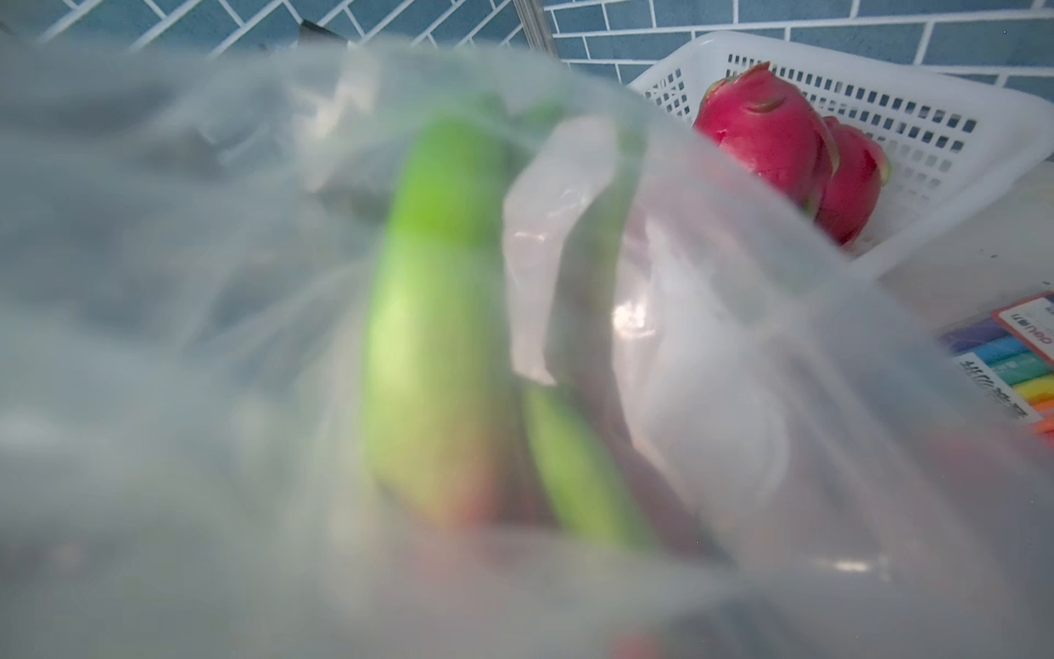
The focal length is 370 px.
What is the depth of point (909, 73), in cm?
28.4
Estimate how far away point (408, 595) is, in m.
0.102
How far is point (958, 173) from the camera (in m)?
0.279
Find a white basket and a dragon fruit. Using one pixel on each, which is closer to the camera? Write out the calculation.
White basket: at (960, 133), depth ~ 27.0 cm
Dragon fruit: at (763, 124), depth ~ 24.5 cm
Compare the depths: 24.5 < 27.0
Closer to the camera: dragon fruit
